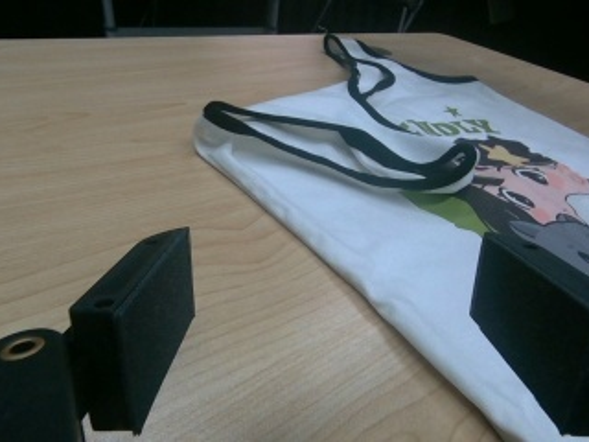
The distance between the lens and the spot at pixel (x=308, y=260) is 0.189 m.
Between the spot at pixel (x=431, y=407) and the spot at pixel (x=6, y=148), the more distant from the lens is the spot at pixel (x=6, y=148).
The spot at pixel (x=358, y=323) is at a depth of 0.162 m.
Between the spot at pixel (x=59, y=30) and the spot at pixel (x=420, y=172), the lens is nearest to the spot at pixel (x=420, y=172).
The camera is separated from the spot at pixel (x=569, y=83) by 0.539 m.
A string stretched from the spot at pixel (x=358, y=323) to the spot at pixel (x=6, y=148) would measure 0.223 m.
